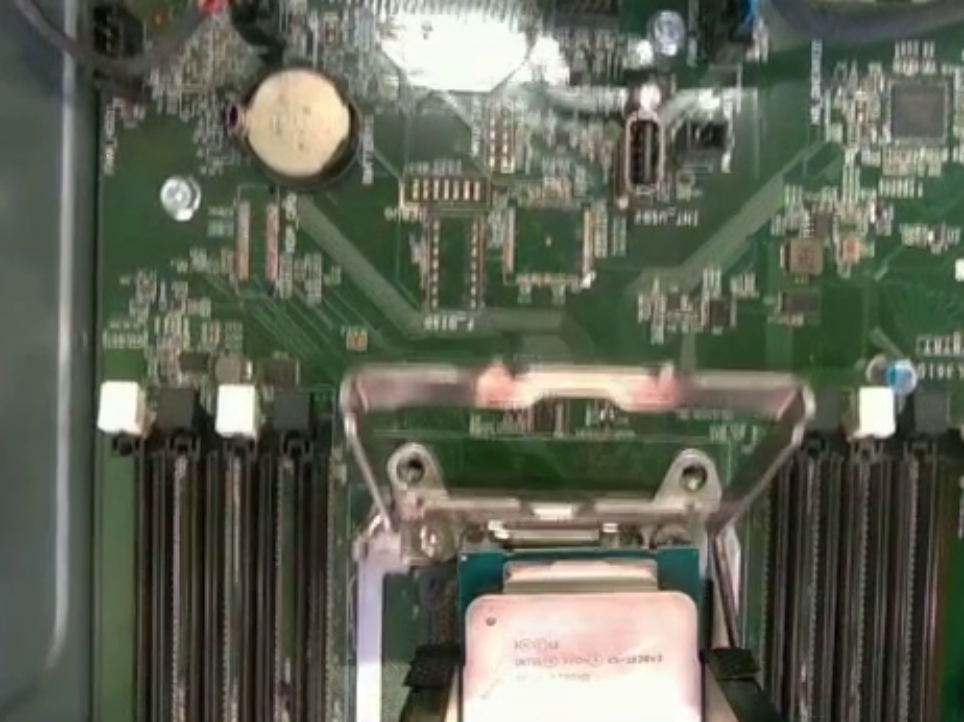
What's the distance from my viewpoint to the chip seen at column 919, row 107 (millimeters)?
166
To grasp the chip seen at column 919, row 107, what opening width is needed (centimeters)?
1.1
